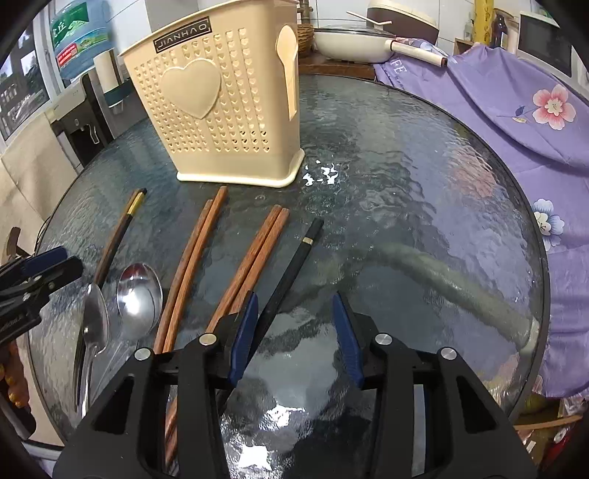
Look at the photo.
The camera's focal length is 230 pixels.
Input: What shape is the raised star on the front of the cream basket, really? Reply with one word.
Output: Heart
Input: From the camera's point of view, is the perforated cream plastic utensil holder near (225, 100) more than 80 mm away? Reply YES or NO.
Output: YES
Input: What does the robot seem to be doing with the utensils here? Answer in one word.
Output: Sorting
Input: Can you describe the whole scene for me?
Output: A black gripper reaches over a round, dark, glossy tabletop where several brown and black chopsticks and two metal spoons are laid out. A cream perforated holder stands at the back of the table with a wooden spoon-shaped piece on its side. Behind it are a pan, a large water bottle and a purple cloth with flowers, in what looks like a kitchen.
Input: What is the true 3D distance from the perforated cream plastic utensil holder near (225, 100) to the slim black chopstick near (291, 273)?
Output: 132 mm
